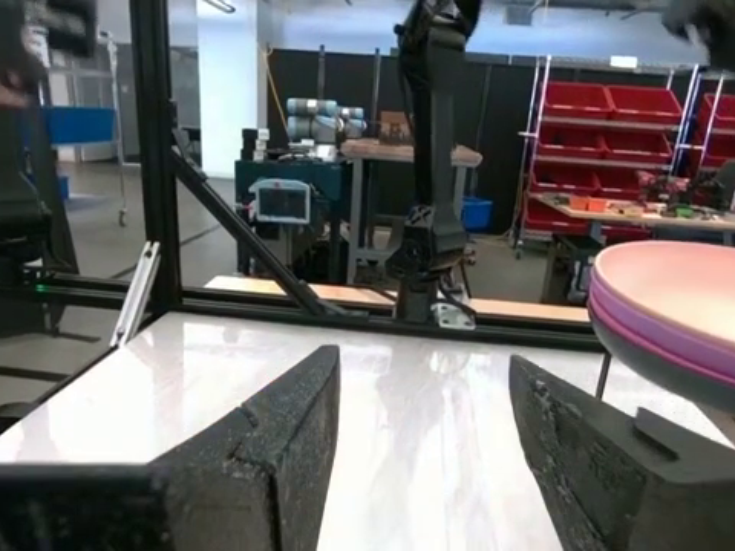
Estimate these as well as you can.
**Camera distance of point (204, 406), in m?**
0.492m.

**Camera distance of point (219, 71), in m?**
4.559m.

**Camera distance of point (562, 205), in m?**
2.896m.

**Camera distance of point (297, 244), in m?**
2.853m.

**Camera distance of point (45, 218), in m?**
0.714m.

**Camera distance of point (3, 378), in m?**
2.018m.

